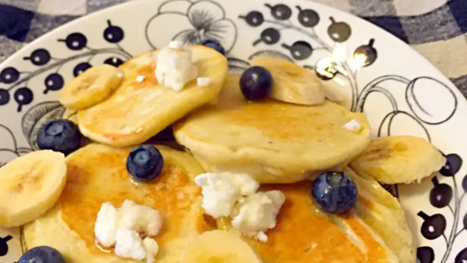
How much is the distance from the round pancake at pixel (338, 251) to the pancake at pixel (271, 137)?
Close to 5.6 centimeters.

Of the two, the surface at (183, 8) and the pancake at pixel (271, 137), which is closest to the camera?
The pancake at pixel (271, 137), by the look of it.

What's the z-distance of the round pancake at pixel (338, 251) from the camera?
Looks like 37.2 centimeters.

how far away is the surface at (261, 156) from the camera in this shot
The camera is 38.0 centimeters from the surface at (261, 156).

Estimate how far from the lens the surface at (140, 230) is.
It's about 37.7 centimeters away.

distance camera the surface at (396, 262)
36.7 centimeters or so.

